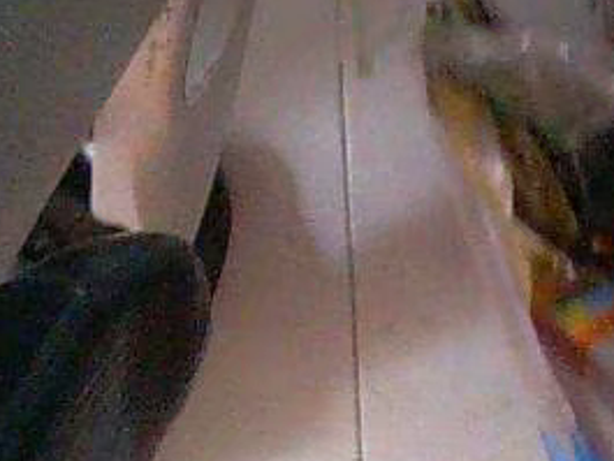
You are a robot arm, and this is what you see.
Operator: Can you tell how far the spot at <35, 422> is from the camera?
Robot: 7 cm
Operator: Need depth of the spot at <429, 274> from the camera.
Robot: 60 cm
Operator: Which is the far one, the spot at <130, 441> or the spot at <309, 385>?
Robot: The spot at <309, 385>
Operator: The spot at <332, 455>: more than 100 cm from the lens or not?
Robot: Nope
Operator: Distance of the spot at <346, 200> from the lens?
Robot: 61 cm
